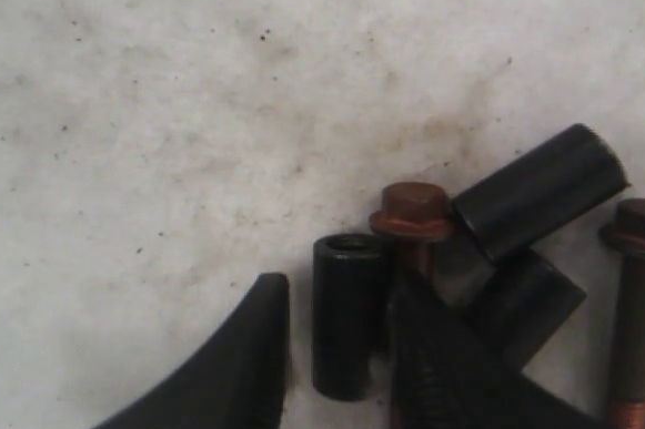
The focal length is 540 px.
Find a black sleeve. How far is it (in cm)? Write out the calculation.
Location: (350, 335)
Edge pixels: (348, 400), (353, 234)
Size in pixels = √((353 - 348)² + (400 - 234)²) = 166 px
Real size ≈ 3.6 cm
Depth = focal length × real size / size in pixels = 540 × 3.6 / 166 = 11.7 cm
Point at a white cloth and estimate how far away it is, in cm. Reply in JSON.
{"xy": [152, 85], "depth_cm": 12.7}
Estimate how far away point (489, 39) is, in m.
0.125
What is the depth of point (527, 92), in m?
0.127
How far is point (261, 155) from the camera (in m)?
0.129
